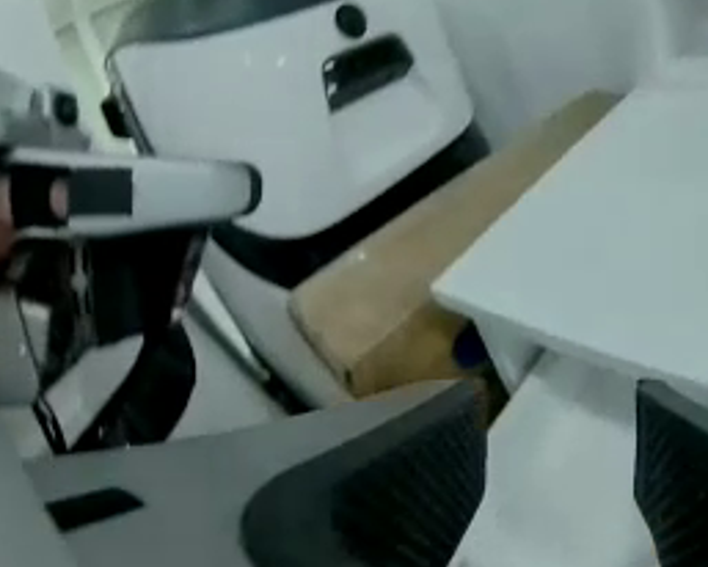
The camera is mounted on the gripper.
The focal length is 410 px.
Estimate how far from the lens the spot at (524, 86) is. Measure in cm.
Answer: Along the camera's viewing axis, the spot at (524, 86) is 78.1 cm out.
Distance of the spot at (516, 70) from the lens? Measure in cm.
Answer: In camera coordinates, the spot at (516, 70) has a depth of 77.1 cm.
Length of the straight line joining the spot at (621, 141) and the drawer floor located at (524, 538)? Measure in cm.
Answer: The segment joining the spot at (621, 141) and the drawer floor located at (524, 538) has a length of 34.5 cm.
